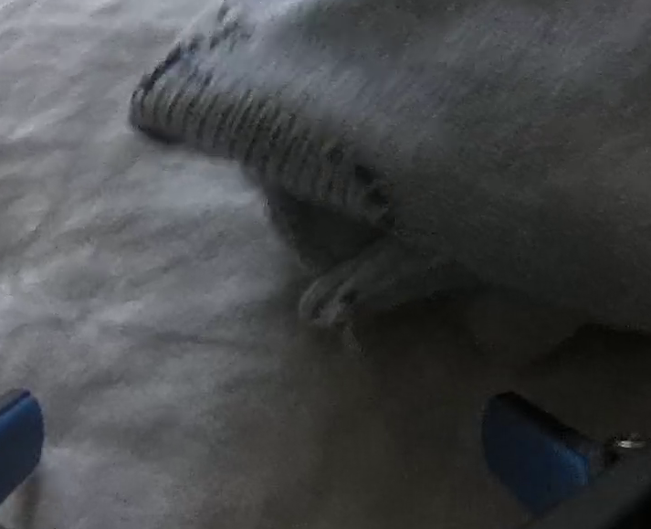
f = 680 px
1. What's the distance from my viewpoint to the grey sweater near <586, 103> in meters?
0.118
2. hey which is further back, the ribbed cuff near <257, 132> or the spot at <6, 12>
spot at <6, 12>
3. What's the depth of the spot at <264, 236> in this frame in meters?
0.180
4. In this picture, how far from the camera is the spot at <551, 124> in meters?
0.117
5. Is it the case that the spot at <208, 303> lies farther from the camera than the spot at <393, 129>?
Yes.
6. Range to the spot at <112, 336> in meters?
0.159
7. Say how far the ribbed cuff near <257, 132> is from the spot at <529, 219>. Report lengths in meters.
0.053
